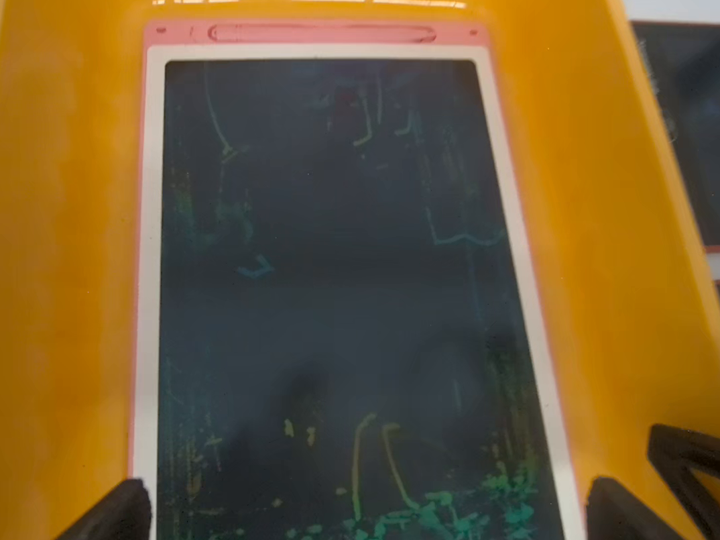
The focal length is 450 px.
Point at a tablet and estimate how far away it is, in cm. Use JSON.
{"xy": [352, 452], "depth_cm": 18.9}
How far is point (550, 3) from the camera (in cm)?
21.5
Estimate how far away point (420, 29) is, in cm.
24.7
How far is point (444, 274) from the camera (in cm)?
21.5
